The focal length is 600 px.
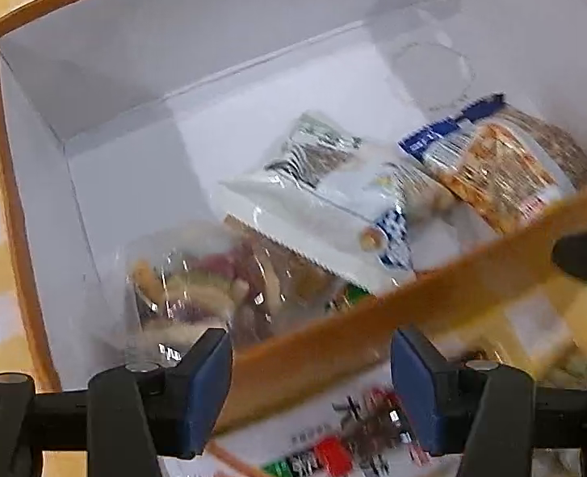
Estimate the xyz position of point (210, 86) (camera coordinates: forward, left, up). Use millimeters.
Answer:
(374, 53, 96)

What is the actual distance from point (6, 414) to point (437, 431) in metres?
0.070

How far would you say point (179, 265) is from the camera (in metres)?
0.271

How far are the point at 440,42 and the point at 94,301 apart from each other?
0.268 meters

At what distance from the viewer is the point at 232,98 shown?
0.369 meters

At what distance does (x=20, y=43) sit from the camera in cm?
28.7

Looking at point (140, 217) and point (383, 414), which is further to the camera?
point (140, 217)

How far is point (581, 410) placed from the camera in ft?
0.285

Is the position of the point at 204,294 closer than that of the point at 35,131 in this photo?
Yes

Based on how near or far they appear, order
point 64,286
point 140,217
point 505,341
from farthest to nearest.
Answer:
point 140,217
point 505,341
point 64,286

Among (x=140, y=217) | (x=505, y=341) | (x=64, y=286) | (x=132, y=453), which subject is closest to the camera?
(x=132, y=453)

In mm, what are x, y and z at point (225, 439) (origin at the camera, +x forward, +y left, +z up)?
(280, 33, -97)

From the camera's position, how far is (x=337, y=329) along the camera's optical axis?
0.205 metres

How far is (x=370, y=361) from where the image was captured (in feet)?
0.909

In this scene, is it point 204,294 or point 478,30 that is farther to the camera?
point 478,30

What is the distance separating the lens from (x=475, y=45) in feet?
1.227

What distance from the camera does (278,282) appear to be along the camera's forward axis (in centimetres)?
28.2

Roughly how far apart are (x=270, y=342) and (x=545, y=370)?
0.562ft

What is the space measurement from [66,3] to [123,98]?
8.6cm

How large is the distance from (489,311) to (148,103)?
9.46 inches

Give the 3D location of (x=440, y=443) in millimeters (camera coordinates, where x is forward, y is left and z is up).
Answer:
(99, -25, -36)

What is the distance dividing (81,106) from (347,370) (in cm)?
22.2

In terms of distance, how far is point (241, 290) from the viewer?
0.271 meters
